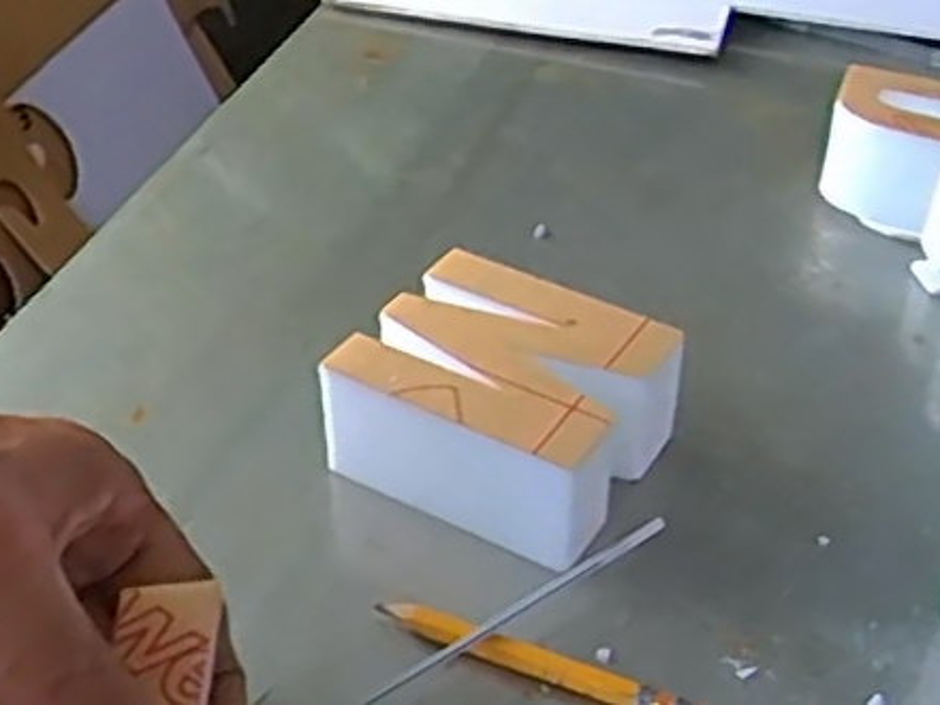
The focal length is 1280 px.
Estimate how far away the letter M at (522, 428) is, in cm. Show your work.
Edges: (352, 334), (648, 468)
True span ≈ 9.8 cm
Apparent span = √((648 - 352)² + (468 - 334)²) = 325 px
Depth = focal length · true span / apparent span = 1280 · 9.8 / 325 = 38.6 cm
